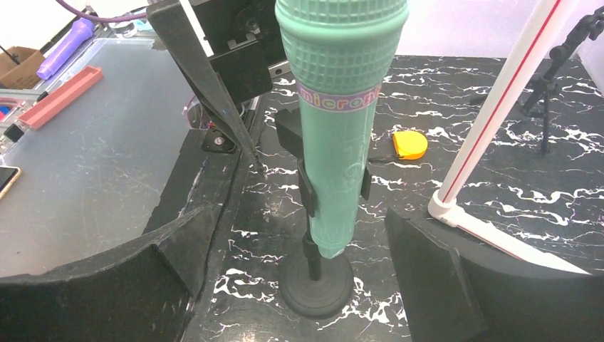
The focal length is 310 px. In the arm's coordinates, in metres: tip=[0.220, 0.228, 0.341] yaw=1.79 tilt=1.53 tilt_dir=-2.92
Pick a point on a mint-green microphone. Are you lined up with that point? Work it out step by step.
Mint-green microphone: at (340, 33)
Spot straight below the gripper: (307, 337)
Offset right in the picture ≈ 0.017 m
Offset up in the picture ≈ 0.020 m
Picture right, in the arm's axes = (cos(yaw), sin(yaw)) = (cos(1.79), sin(1.79)) = (-0.217, 0.976)
Picture up, in the arm's axes = (-sin(yaw), cos(yaw)) = (-0.976, -0.217)
Move = offset right × picture right + offset up × picture up = 0.017 × (-0.217, 0.976) + 0.020 × (-0.976, -0.217) = (-0.023, 0.012) m
New position = tip + move = (0.220, 0.228) + (-0.023, 0.012) = (0.197, 0.240) m
Length of the move = √((-0.023)² + 0.012²) = 0.026 m
Lined up (within 0.02 m)? 0.026 ≥ 0.02, so no
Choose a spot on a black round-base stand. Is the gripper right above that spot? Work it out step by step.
Black round-base stand: at (315, 277)
Spot straight below the gripper: (307, 337)
Offset right in the picture ≈ 0.014 m
Offset up in the picture ≈ 0.071 m
Picture right, in the arm's axes = (cos(yaw), sin(yaw)) = (cos(1.79), sin(1.79)) = (-0.217, 0.976)
Picture up, in the arm's axes = (-sin(yaw), cos(yaw)) = (-0.976, -0.217)
Move = offset right × picture right + offset up × picture up = 0.014 × (-0.217, 0.976) + 0.071 × (-0.976, -0.217) = (-0.072, -0.002) m
New position = tip + move = (0.220, 0.228) + (-0.072, -0.002) = (0.148, 0.226) m
Length of the move = √((-0.072)² + (-0.002)²) = 0.072 m
Lined up (within 0.02 m)? 0.072 ≥ 0.02, so no
